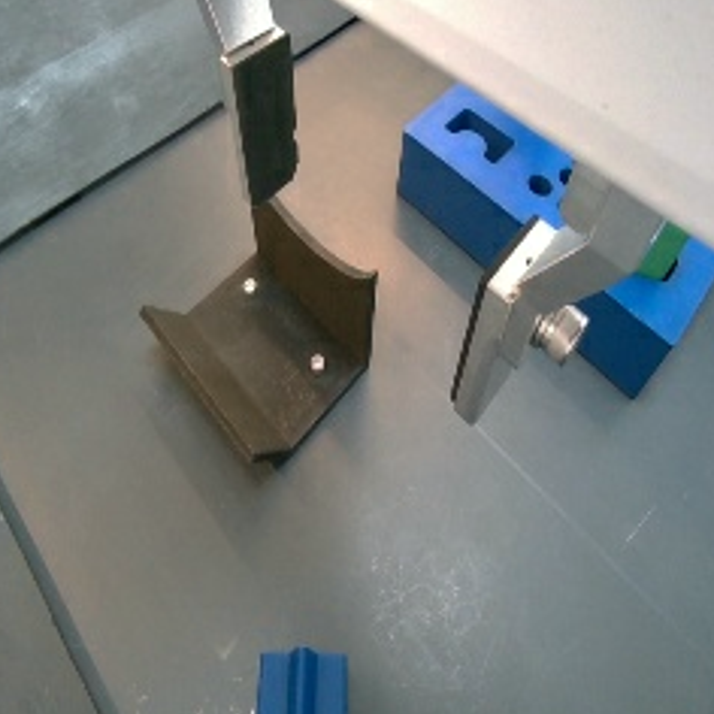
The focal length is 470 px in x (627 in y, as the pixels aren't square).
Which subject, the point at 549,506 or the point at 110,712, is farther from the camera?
the point at 549,506

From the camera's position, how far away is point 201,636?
26.1cm

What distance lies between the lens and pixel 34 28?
15.23 inches

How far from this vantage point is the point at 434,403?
1.097 feet

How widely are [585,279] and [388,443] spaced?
23.1 centimetres

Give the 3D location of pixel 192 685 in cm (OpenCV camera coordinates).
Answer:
(-9.0, 13.4, 25.0)

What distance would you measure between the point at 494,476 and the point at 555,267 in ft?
0.75

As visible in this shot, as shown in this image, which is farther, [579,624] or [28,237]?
[28,237]

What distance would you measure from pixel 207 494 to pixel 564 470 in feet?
0.77

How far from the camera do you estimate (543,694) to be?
25.7 cm

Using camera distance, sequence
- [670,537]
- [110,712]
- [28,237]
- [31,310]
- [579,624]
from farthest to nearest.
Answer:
[28,237]
[31,310]
[670,537]
[579,624]
[110,712]

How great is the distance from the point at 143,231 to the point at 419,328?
240 millimetres

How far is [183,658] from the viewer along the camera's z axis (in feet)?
0.84

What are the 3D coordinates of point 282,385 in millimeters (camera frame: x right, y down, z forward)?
(-52, 15, 327)

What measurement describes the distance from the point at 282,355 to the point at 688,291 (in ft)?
0.91

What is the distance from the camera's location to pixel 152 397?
327 mm

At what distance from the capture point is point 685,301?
319mm

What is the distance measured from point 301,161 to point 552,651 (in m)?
0.36

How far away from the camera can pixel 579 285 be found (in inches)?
3.86

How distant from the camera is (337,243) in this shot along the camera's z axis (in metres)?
0.40

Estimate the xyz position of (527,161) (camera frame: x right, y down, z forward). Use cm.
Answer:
(13.4, -11.5, 37.6)

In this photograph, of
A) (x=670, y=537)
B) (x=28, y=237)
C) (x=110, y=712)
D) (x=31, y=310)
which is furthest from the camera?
(x=28, y=237)

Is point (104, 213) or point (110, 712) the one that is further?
point (104, 213)
